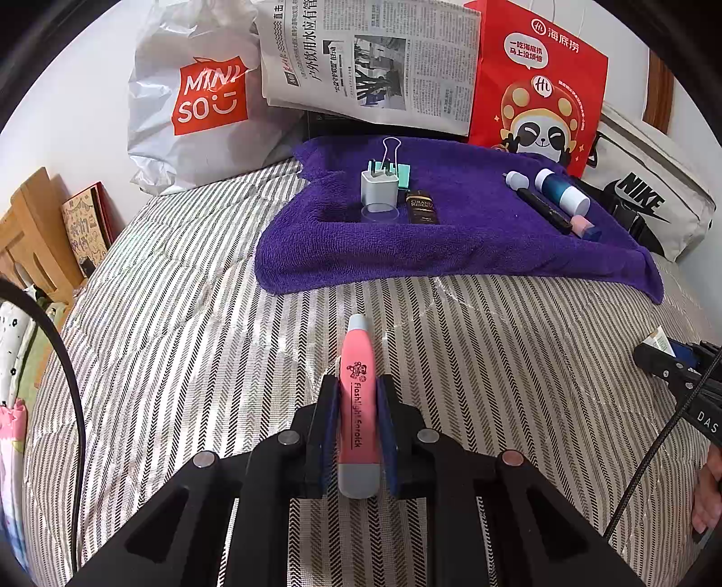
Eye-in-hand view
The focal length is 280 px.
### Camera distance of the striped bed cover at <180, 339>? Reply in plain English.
Close to 143 millimeters.

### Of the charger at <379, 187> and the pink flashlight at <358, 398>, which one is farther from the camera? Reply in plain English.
The charger, it's more distant.

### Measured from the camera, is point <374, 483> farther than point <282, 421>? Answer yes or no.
No.

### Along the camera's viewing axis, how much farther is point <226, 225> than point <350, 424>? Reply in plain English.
113 millimeters.

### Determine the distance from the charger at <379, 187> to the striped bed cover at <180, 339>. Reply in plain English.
approx 180 millimeters

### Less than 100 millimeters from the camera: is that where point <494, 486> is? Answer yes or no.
Yes.

